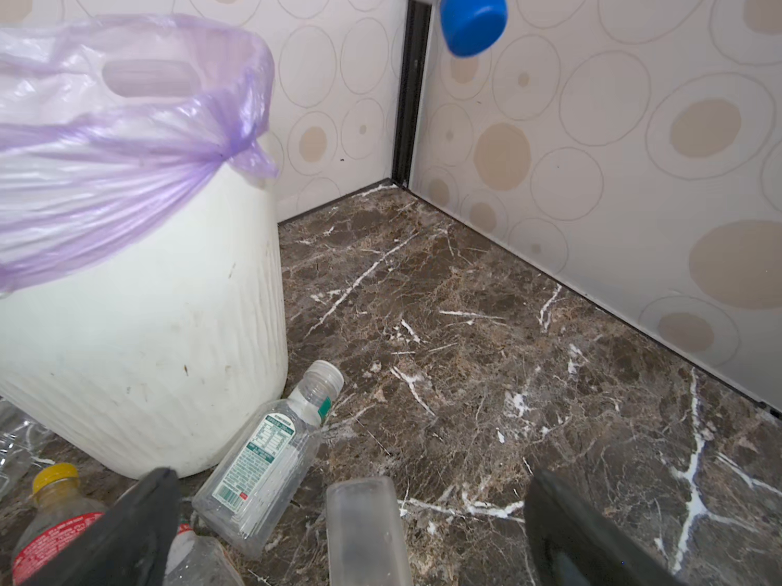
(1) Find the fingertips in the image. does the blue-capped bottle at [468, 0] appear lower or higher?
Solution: The blue-capped bottle at [468, 0] is higher in the image.
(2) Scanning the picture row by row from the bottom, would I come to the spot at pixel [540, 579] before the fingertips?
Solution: Yes.
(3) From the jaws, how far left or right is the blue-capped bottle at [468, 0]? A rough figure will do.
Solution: Looks like 2 inches right.
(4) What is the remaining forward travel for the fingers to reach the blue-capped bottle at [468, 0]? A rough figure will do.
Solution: 5 inches or so.
